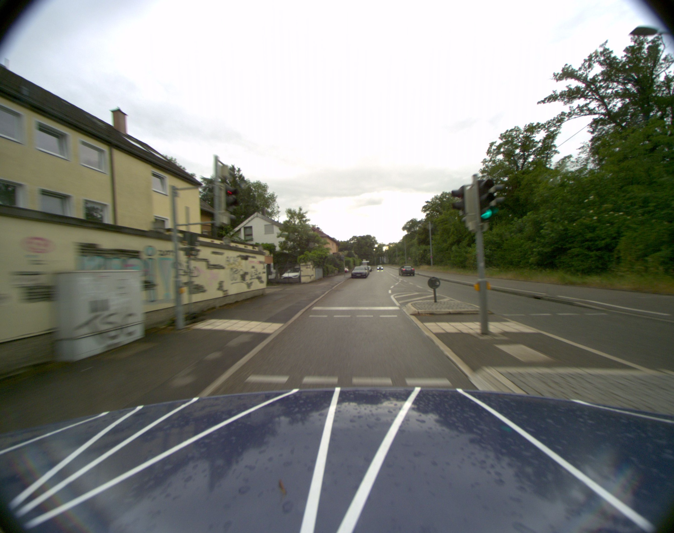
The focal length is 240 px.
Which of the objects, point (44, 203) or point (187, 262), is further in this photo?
point (44, 203)

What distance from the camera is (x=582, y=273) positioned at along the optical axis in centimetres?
1324

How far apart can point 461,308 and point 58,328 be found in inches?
380

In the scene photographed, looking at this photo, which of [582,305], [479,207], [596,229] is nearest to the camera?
[479,207]

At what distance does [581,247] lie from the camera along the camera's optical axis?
1357 centimetres

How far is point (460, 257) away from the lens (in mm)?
32371

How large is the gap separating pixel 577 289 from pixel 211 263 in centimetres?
1568

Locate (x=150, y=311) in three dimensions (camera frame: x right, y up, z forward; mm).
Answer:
(-4412, -985, 5545)

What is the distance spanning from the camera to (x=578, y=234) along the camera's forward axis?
13.5 m

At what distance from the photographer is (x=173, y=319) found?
17.9 ft

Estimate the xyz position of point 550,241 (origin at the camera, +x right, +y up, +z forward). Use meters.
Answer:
(13.26, 1.71, 14.75)

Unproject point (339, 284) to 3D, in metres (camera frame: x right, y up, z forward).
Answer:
(0.13, -1.28, 20.15)

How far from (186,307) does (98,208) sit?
931 centimetres

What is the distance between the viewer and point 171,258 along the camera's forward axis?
18.0 ft

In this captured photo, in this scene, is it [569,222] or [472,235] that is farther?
[569,222]

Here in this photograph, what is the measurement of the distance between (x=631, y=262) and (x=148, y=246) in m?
18.1

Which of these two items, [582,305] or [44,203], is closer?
[582,305]

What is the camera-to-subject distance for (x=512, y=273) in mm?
17293

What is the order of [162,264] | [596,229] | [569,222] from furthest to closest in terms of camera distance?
[569,222]
[596,229]
[162,264]

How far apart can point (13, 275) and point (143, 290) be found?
2.05 meters

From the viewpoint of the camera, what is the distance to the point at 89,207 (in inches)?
479

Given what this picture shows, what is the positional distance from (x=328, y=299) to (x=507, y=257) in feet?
57.0

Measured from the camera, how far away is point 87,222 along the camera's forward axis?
1085 centimetres
